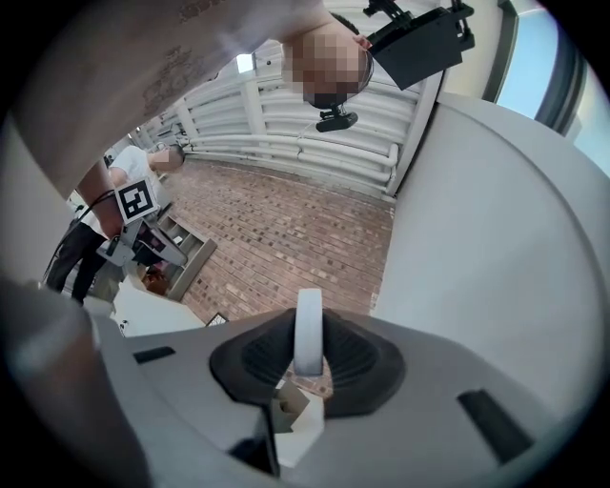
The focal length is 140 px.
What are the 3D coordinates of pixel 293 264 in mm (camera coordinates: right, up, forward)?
(-113, -184, 1115)

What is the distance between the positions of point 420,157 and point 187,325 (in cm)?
224.0

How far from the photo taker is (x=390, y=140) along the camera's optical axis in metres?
1.225

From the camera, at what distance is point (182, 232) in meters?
1.273

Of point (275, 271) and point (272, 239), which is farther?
point (272, 239)

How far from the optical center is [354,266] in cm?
108.4

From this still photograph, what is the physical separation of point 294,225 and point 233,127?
231.3cm

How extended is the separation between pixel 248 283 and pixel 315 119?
6.186 ft

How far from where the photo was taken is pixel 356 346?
0.064 meters

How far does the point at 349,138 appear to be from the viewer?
144.2 centimetres

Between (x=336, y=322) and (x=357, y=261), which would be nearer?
(x=336, y=322)

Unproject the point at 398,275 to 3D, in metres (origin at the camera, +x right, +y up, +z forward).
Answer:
(0.557, -0.212, 0.772)

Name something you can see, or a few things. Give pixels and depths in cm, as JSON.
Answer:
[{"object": "white remote control", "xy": [308, 330], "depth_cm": 9.3}]

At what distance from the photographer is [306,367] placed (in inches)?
3.07

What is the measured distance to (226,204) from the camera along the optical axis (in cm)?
153.0

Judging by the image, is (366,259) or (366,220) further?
(366,220)

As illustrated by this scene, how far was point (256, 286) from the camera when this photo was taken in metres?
1.030

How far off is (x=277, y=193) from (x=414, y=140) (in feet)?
4.891
